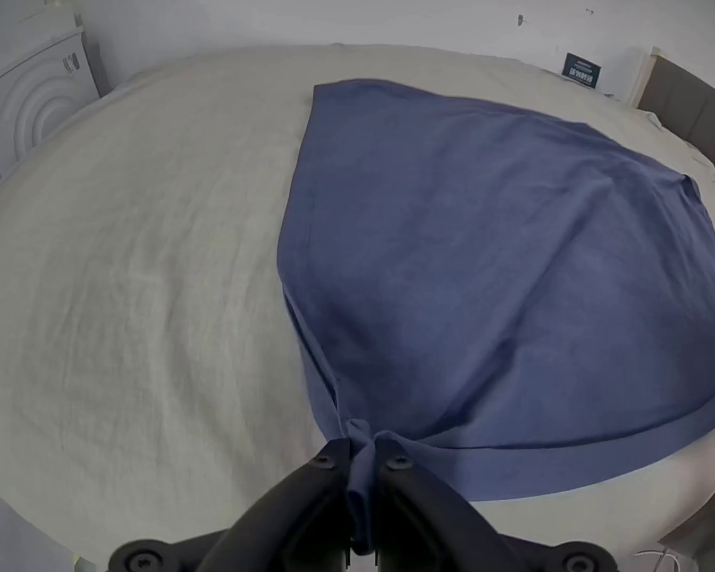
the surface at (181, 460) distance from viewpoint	11.8 centimeters.
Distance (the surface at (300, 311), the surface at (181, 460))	10.3 centimeters.
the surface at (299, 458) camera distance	12.3 centimeters.
